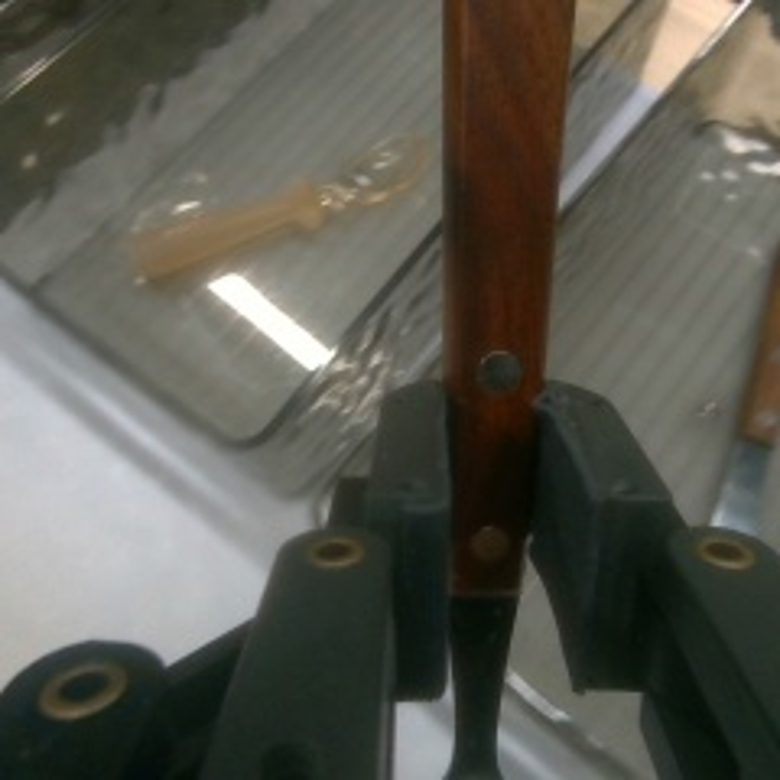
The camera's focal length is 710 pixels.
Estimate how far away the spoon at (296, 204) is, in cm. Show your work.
Real span ≈ 13.3 cm
Opposite edges: (138, 264), (427, 155)
Apparent span = √((427 − 138)² + (264 − 155)²) = 309 px
Depth = focal length × real span ÷ apparent span = 710 × 13.3 ÷ 309 = 30.6 cm
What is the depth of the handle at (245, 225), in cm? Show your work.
Real span ≈ 7.8 cm
Opposite edges: (137, 260), (320, 201)
Apparent span = √((320 − 137)² + (260 − 201)²) = 192 px
Depth = focal length × real span ÷ apparent span = 710 × 7.8 ÷ 192 = 28.8 cm
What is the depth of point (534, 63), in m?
0.074
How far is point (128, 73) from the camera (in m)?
0.273
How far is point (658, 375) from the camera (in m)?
0.281
